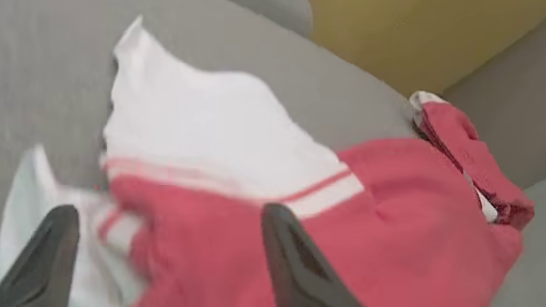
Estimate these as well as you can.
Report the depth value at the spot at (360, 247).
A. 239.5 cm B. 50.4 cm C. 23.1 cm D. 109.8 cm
C. 23.1 cm
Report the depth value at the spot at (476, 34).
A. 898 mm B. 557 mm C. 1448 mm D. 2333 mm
A. 898 mm
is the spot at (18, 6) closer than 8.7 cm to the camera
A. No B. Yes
A. No
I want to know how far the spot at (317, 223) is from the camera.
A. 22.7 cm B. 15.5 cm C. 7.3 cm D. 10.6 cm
A. 22.7 cm
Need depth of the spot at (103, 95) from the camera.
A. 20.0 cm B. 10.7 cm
A. 20.0 cm
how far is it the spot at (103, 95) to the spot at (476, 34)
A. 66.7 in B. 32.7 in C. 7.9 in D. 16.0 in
B. 32.7 in
